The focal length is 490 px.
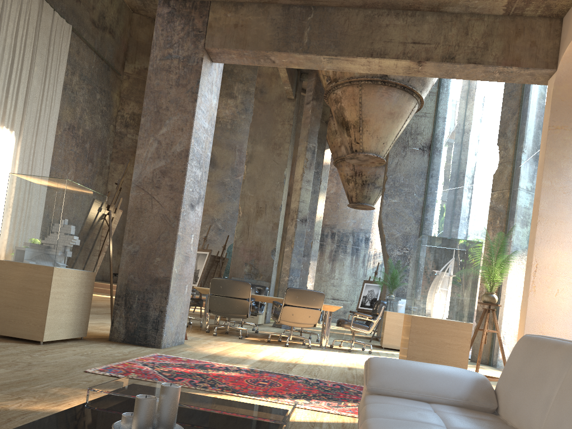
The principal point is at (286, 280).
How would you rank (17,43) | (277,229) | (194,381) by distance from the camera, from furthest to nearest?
(17,43) > (277,229) > (194,381)

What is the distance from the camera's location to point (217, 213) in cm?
1936

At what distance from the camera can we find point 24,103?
48.0 feet

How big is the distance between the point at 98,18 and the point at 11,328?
1739cm

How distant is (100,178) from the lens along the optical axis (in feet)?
64.3

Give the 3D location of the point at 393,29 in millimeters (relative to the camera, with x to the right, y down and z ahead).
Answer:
(1119, -2618, 5108)

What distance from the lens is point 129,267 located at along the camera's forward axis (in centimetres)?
538

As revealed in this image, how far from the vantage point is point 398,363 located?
2.30 metres

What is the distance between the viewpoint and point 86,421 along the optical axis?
69.3 inches

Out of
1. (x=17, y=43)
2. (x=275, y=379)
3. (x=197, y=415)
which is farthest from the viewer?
(x=17, y=43)

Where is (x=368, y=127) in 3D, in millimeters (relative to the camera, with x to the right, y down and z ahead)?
(1567, -2924, 9334)

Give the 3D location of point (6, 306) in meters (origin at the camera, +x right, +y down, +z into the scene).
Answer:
(-2.59, 0.24, 4.55)

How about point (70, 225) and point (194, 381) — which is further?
point (70, 225)

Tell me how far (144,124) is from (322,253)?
13496 millimetres

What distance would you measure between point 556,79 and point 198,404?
4880 millimetres

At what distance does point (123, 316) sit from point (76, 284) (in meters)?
0.66

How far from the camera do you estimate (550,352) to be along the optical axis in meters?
1.81

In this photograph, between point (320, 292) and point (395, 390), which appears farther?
point (320, 292)

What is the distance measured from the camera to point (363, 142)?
946 cm

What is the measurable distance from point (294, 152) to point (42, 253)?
1510 cm

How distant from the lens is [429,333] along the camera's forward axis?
4909 mm

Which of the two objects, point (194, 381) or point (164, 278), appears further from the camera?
point (164, 278)

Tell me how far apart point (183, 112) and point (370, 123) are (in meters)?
4.90
